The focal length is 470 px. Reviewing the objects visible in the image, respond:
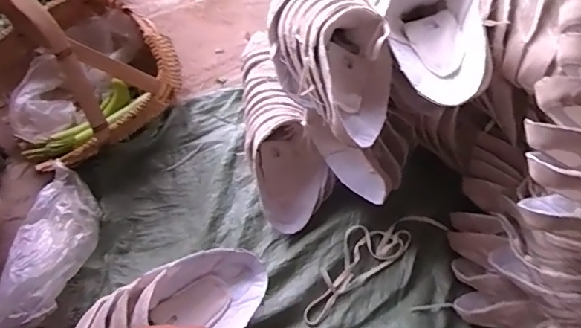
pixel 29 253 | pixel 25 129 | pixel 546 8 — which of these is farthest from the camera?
pixel 25 129

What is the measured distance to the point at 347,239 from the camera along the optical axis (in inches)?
37.04

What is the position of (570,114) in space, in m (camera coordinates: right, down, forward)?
(0.343, -0.060, 0.563)

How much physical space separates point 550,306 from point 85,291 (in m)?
0.80

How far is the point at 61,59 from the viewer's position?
0.81 metres

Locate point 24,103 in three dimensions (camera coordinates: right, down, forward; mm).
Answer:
(-604, -138, 1080)

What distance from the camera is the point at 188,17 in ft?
4.68

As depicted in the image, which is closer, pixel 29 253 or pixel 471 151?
pixel 29 253

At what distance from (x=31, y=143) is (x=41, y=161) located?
44 millimetres

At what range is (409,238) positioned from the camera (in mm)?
957

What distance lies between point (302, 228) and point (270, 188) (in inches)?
4.29

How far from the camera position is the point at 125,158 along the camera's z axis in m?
1.09

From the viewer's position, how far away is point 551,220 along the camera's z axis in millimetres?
592

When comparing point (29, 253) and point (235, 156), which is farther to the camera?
point (235, 156)

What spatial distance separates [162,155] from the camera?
1.12 meters

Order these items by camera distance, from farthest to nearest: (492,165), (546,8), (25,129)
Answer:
(25,129)
(492,165)
(546,8)

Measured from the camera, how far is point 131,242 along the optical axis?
0.95m

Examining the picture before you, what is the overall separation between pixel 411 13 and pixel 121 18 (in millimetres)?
713

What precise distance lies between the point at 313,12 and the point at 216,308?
520mm

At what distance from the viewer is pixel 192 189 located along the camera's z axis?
1.03 m

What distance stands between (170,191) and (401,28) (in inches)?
22.95

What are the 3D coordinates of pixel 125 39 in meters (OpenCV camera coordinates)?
(-0.403, -0.306, 1.160)
